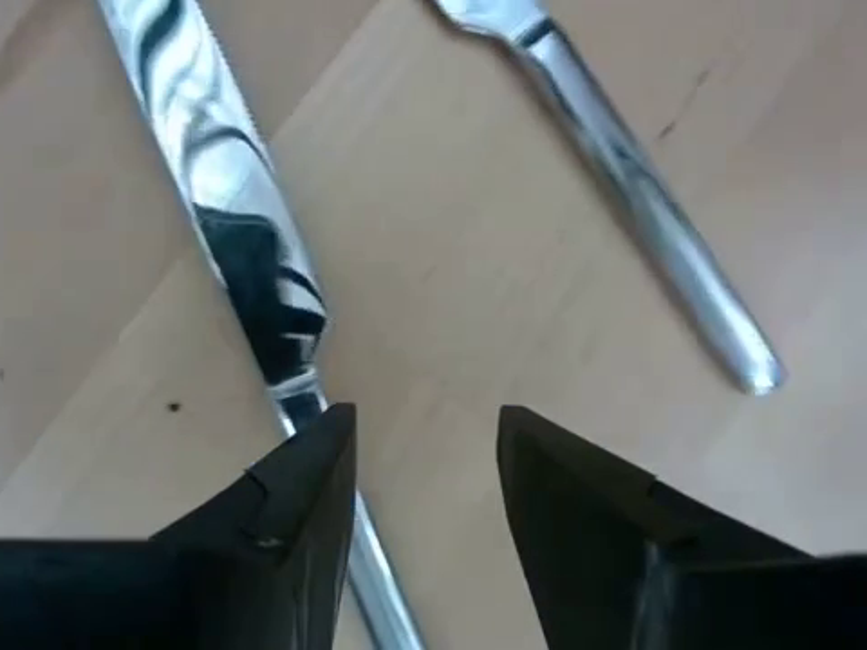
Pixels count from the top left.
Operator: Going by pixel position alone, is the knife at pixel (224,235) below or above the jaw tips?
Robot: Above.
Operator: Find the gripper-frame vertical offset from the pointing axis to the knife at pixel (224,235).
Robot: Up 0.032 m.
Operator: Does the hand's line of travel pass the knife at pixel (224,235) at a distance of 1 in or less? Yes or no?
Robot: no
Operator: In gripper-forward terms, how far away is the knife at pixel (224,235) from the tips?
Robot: About 0.026 m.
